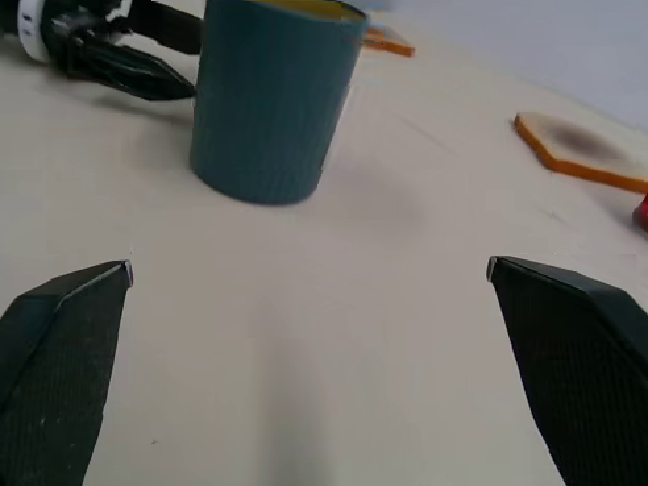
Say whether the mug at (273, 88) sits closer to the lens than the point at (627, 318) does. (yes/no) no
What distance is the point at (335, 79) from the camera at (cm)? 24.0
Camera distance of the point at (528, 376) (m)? 0.091
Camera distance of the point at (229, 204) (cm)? 25.8
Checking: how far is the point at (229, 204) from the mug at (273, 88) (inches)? 2.4
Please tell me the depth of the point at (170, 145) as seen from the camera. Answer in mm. 293
